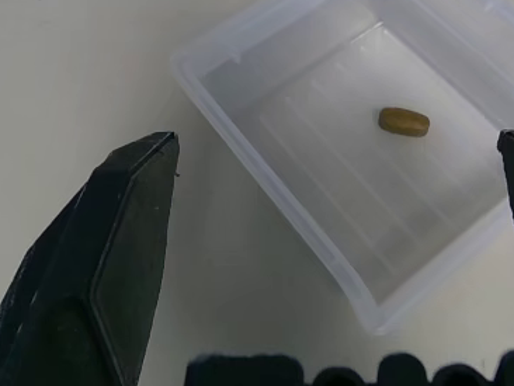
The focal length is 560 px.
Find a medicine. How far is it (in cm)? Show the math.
Location: (403, 121)
Opposite edges: (377, 117), (429, 126)
Size in the image = √((429 − 377)² + (126 − 117)²) = 53 px
Actual size ≈ 1.9 cm
Depth = focal length × actual size / size in the image = 560 × 1.9 / 53 = 20.1 cm
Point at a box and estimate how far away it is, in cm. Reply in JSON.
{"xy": [277, 49], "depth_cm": 23.6}
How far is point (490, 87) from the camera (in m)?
0.218
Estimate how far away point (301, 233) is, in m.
0.189
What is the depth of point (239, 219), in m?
0.202
